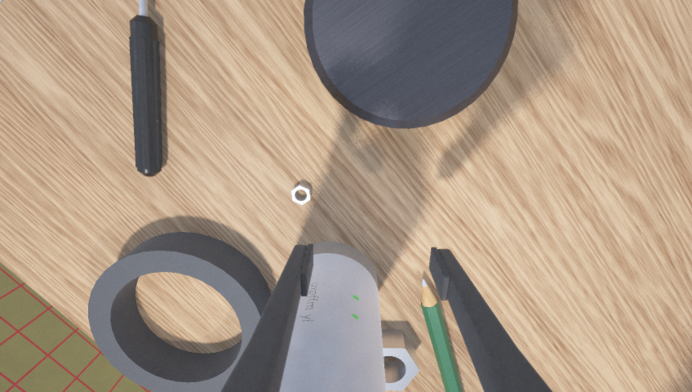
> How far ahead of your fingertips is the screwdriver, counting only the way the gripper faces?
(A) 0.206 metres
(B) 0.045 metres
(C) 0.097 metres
B
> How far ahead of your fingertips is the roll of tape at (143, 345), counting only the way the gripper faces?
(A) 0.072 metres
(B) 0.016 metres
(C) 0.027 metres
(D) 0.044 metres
D
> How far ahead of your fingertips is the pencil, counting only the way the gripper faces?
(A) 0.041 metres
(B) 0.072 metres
A
